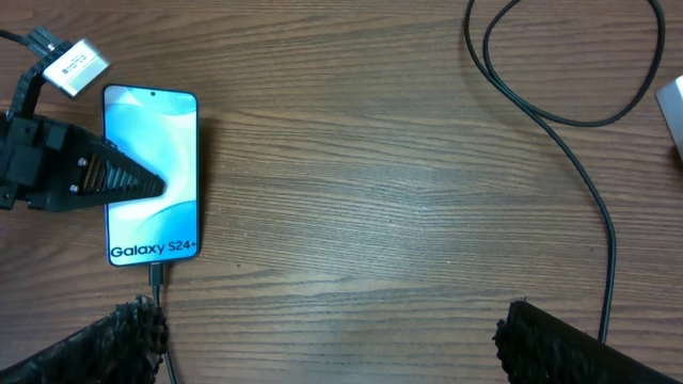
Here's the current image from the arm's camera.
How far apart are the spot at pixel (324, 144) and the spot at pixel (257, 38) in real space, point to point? 15.2 cm
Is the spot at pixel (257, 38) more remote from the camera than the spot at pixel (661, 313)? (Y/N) Y.
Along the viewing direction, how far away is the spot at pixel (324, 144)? Around 35.6 cm.
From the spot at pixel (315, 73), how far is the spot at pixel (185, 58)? That's roughly 15.5 cm.
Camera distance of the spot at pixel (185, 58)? Approximately 39.6 cm.
